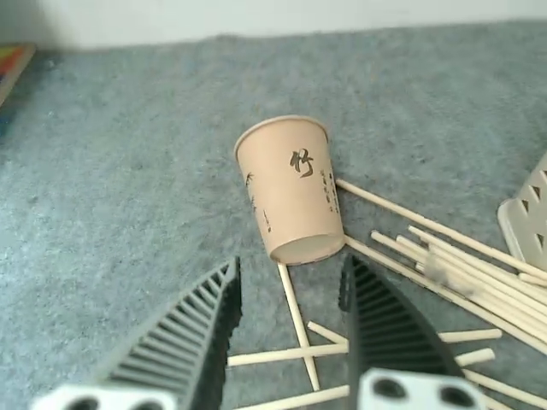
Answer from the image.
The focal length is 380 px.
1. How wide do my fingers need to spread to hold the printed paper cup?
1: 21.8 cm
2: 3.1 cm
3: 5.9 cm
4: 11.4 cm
3
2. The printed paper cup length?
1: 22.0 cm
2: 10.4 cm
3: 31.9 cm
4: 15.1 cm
2
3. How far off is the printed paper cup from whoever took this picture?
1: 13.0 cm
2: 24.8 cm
2
